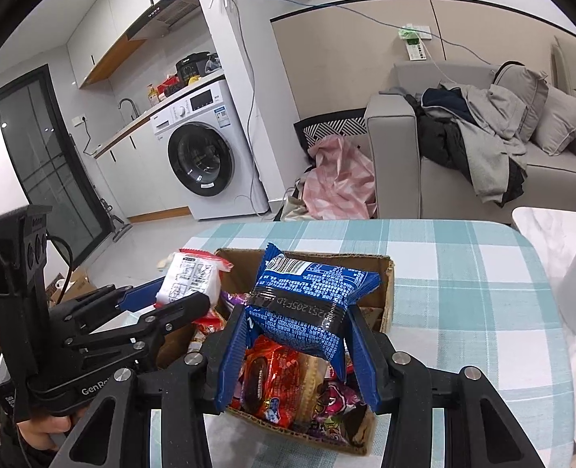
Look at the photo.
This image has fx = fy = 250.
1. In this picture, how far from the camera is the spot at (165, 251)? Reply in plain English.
The depth is 1.8 m.
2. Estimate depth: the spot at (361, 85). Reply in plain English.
Roughly 1.6 m.
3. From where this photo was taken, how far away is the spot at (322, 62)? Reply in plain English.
Its depth is about 1.6 m.
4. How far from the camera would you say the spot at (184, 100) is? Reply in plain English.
The spot at (184, 100) sits about 1.3 m away.
